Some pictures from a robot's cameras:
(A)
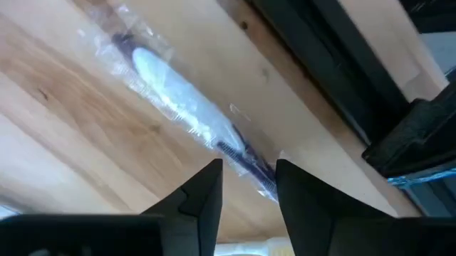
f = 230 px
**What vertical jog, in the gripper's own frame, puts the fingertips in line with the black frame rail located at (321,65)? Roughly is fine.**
up: 5 cm

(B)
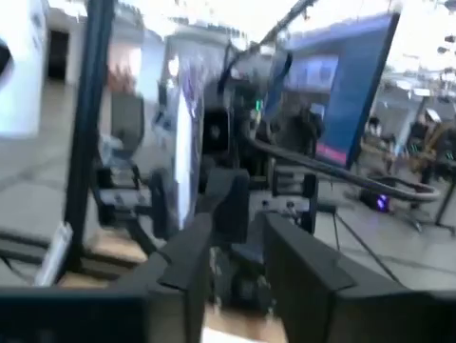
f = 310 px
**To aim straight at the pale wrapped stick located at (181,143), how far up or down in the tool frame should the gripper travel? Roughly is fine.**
up: 1 cm

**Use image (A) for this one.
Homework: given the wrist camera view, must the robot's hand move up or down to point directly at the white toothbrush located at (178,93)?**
up

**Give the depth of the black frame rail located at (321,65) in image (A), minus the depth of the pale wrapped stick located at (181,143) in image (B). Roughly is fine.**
-8 cm

